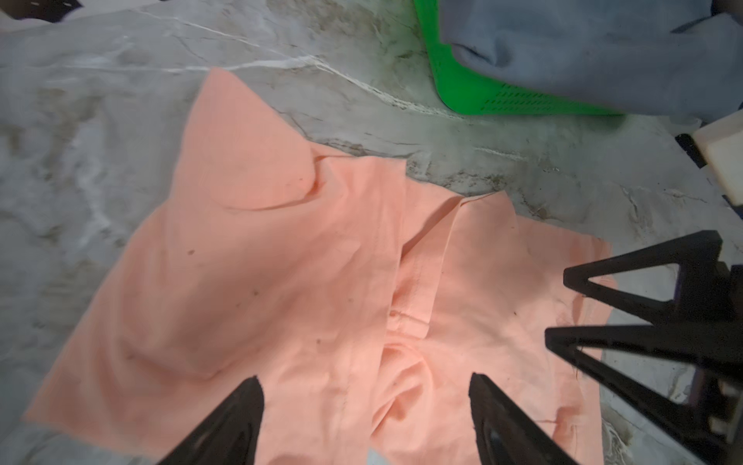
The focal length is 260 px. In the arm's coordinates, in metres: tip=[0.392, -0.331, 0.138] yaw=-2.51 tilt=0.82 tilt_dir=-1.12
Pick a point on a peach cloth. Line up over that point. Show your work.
Peach cloth: at (313, 272)
Where the gripper would land: (339, 369)
Error right in the picture ~ -0.022 m
Error up in the picture ~ 0.065 m
Picture right, in the arm's axes = (cos(yaw), sin(yaw)) = (cos(-2.51), sin(-2.51)) = (-0.807, -0.590)
Picture up, in the arm's axes = (-sin(yaw), cos(yaw)) = (0.590, -0.807)
Move = error right * picture right + error up * picture up = -0.022 * (-0.807, -0.590) + 0.065 * (0.590, -0.807) = (0.056, -0.039) m
Goal = tip + move = (0.392, -0.331) + (0.056, -0.039) = (0.448, -0.370) m
Length of the move = sqrt(0.056**2 + (-0.039)**2) = 0.068 m
Lined up already (within 0.02 m)? 0.068 >= 0.02, so no
